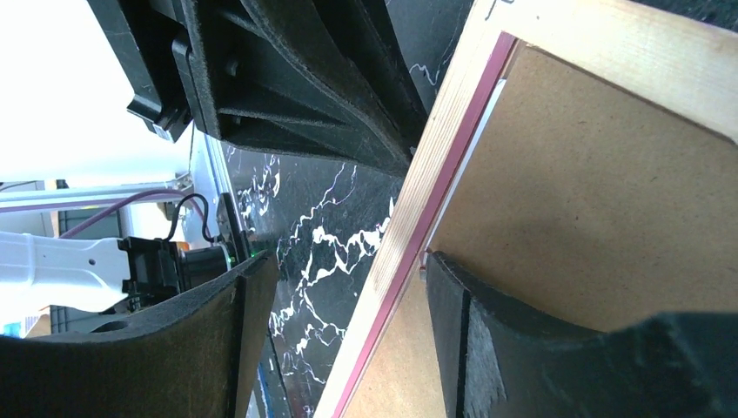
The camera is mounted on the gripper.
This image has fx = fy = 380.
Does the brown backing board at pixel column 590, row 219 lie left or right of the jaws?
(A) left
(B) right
B
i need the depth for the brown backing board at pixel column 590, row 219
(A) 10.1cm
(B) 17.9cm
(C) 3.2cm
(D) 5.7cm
A
